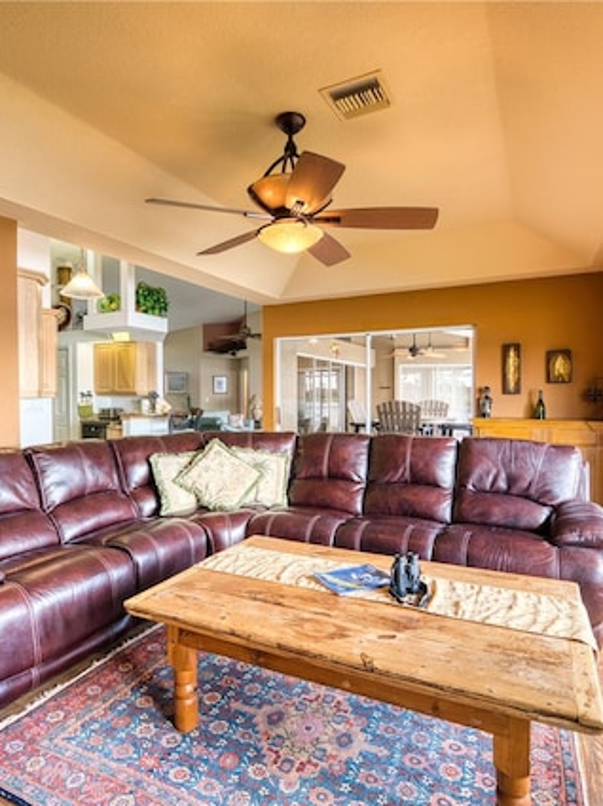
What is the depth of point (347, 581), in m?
2.018
